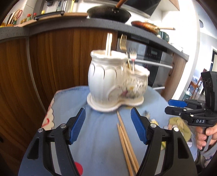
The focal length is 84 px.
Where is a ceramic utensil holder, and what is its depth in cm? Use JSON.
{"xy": [114, 82], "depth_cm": 17.0}
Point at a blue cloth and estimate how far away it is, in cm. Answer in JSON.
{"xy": [97, 135], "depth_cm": 16.3}
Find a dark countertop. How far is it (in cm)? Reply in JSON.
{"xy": [76, 24], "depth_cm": 25.7}
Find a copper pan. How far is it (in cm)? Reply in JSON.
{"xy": [146, 26], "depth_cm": 55.0}
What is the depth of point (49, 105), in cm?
21.1
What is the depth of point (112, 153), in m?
0.130
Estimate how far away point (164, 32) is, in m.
0.767
